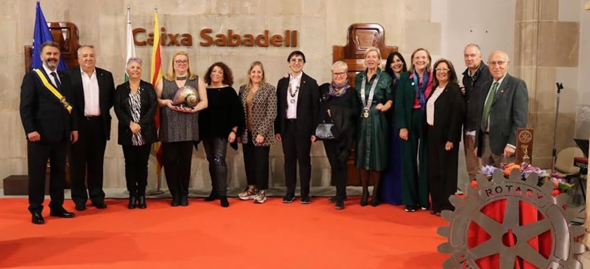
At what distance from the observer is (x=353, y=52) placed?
7.66 meters

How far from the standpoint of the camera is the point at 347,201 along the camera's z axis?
22.3ft

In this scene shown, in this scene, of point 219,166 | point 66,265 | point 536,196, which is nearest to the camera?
point 536,196

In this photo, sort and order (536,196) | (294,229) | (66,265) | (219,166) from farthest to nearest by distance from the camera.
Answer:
(219,166) > (294,229) > (66,265) > (536,196)

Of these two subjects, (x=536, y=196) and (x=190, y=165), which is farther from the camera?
(x=190, y=165)

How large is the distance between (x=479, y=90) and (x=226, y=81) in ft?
8.67

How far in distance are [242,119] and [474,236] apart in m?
3.46

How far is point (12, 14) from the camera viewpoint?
24.5ft

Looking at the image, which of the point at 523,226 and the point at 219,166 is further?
the point at 219,166

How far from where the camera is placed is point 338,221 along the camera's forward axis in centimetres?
583

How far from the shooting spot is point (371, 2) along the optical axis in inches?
302

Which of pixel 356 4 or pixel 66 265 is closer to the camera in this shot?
pixel 66 265

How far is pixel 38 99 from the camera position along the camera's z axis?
5664 mm

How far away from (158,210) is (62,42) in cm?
260

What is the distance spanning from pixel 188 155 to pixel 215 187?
48cm

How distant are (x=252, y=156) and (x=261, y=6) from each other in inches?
77.6

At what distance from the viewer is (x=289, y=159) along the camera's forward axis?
666cm

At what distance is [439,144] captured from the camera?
594 cm

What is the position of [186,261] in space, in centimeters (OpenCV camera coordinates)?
(-79, 92, 450)

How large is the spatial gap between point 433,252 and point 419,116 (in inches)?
72.1

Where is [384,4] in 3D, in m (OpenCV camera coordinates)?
(1.11, -1.61, 7.69)

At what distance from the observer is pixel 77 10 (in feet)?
24.6

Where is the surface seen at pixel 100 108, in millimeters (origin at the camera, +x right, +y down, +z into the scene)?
(-1955, -258, 6258)
